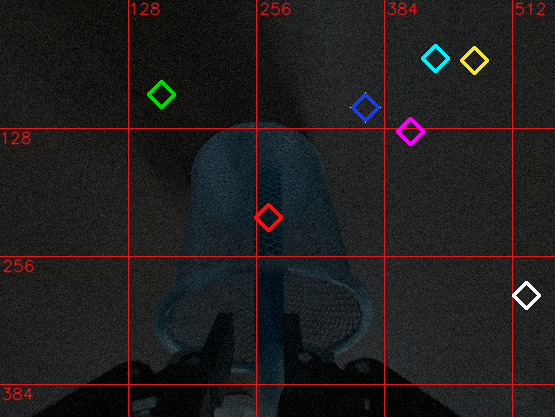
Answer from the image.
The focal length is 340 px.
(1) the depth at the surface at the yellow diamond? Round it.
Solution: The surface at the yellow diamond is at a depth of 16 cm.
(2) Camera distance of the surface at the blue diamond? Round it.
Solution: From the viewpoint of this photo, the surface at the blue diamond is 18 cm away.
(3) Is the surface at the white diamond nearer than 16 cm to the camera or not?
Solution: no
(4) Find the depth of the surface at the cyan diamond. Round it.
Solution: The surface at the cyan diamond is at a depth of 16 cm.
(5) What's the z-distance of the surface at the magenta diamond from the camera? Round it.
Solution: From the viewpoint of this photo, the surface at the magenta diamond is 19 cm away.
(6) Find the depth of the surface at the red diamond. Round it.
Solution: From the viewpoint of this photo, the surface at the red diamond is 13 cm away.
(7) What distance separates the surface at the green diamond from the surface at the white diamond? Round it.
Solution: distance from the surface at the green diamond to the surface at the white diamond is roughly 35 cm
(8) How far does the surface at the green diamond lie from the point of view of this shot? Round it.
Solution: In this image, the depth of the surface at the green diamond is roughly 16 cm.
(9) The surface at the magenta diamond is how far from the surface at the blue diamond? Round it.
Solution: The straight-line distance between the surface at the blue diamond and the surface at the magenta diamond is 3 cm.
